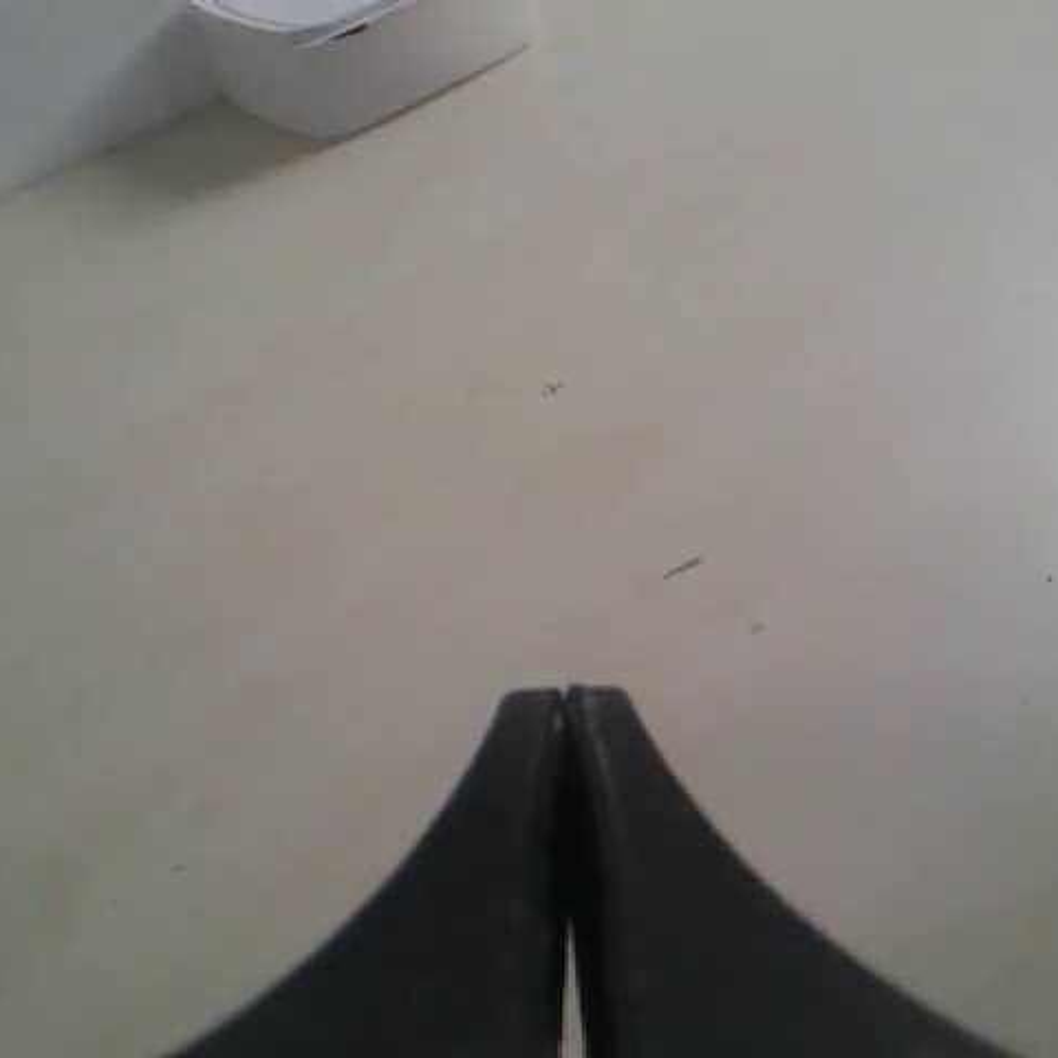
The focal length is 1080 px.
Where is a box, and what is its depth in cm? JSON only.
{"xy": [360, 42], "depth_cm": 57.6}
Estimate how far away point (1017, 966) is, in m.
0.238
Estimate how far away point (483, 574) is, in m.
0.347
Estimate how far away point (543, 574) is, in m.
0.343
